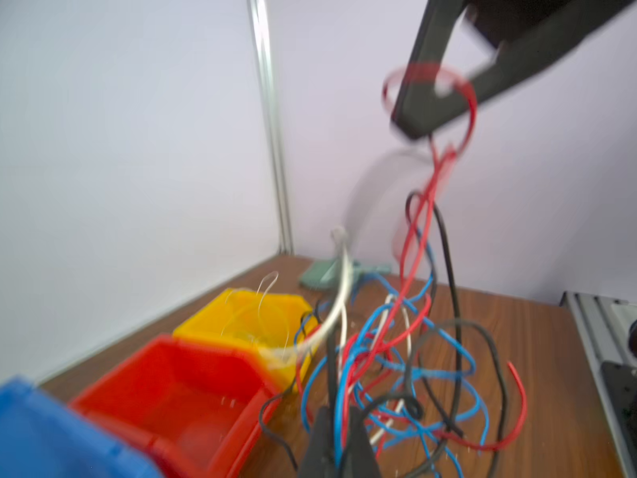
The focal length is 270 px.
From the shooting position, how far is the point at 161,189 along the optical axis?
1.903 ft

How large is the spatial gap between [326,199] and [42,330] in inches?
23.50

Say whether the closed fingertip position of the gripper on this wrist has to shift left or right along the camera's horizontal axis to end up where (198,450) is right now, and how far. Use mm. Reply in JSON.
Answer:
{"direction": "left", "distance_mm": 140}

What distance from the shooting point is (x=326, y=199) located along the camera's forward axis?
2.426ft

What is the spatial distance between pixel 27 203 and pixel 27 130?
9.7cm

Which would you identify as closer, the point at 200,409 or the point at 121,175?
the point at 200,409

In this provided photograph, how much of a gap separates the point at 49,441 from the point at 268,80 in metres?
0.743

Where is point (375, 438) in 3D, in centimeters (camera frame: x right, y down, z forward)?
(5.9, 19.1, 25.7)

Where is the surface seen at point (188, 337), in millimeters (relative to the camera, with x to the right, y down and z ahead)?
(-170, 123, 357)

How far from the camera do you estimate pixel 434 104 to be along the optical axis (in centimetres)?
10.6

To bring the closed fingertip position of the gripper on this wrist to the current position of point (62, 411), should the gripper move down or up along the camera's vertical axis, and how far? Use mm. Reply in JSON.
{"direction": "down", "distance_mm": 76}

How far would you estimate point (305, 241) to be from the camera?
32.41 inches

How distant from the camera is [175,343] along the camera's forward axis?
351 millimetres

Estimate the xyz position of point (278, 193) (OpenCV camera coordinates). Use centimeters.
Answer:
(-11.7, -12.3, 82.6)

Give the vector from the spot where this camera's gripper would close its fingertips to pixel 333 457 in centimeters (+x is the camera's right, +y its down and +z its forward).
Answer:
(-0.2, 0.1, -1.8)

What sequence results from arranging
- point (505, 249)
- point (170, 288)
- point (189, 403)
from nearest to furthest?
point (189, 403)
point (505, 249)
point (170, 288)

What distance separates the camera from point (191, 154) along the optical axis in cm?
62.1

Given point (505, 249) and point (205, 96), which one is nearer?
point (505, 249)

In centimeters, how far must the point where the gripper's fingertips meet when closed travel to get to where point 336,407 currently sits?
0.7

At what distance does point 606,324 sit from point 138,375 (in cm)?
69.8

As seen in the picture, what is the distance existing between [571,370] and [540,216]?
0.840 ft

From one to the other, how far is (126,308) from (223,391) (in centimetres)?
32.7

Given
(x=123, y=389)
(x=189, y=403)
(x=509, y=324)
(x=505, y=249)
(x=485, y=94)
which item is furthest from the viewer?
(x=505, y=249)

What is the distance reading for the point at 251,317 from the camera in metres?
0.465

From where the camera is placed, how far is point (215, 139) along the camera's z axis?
0.664 m

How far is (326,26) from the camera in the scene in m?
0.620

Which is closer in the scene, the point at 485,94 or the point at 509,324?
the point at 485,94
